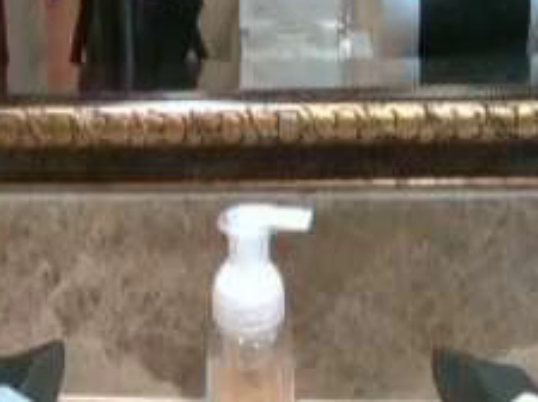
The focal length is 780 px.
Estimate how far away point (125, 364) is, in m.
0.570
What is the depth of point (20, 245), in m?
0.557
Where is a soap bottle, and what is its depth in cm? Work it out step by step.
Position in the image: (252, 374)
Endpoints: (212, 326), (289, 333)
Size in pixels = √((289 - 212)² + (333 - 326)²) = 77 px
Physical size ≈ 4.4 cm
Distance = focal length × physical size / size in pixels = 780 × 4.4 / 77 = 44.6 cm
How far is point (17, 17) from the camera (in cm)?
191.7
